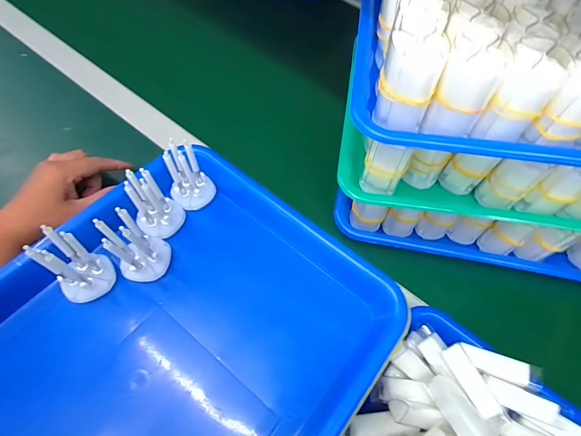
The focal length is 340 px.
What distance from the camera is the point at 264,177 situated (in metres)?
0.68

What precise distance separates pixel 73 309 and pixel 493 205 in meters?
0.37

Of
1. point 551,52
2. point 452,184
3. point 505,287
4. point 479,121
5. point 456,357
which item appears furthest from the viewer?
point 505,287

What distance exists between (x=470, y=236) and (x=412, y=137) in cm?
18.5

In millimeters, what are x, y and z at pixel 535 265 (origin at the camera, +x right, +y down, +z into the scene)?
(276, 53, 372)

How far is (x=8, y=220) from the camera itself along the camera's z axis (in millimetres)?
349

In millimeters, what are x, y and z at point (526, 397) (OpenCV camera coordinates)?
(201, 152, 283)

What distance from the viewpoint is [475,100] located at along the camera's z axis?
0.22 meters

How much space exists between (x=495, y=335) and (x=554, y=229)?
228 millimetres

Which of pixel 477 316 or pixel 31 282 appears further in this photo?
pixel 477 316

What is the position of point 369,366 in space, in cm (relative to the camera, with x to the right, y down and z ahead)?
(5.4, 10.1, 23.1)

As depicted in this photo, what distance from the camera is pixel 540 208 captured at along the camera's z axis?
0.31 metres

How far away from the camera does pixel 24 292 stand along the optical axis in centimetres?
26.3

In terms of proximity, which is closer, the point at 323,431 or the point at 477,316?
the point at 323,431

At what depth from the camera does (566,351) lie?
0.42 meters

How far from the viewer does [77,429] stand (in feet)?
0.89

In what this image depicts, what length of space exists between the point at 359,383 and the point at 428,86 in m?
0.20

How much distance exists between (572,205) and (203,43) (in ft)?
2.47

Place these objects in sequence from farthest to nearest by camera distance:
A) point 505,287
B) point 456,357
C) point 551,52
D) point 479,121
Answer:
1. point 505,287
2. point 456,357
3. point 479,121
4. point 551,52

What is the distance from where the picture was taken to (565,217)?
308mm

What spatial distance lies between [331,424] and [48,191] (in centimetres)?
34.5

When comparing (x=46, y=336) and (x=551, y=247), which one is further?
(x=551, y=247)

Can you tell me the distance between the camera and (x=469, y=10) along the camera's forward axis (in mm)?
224
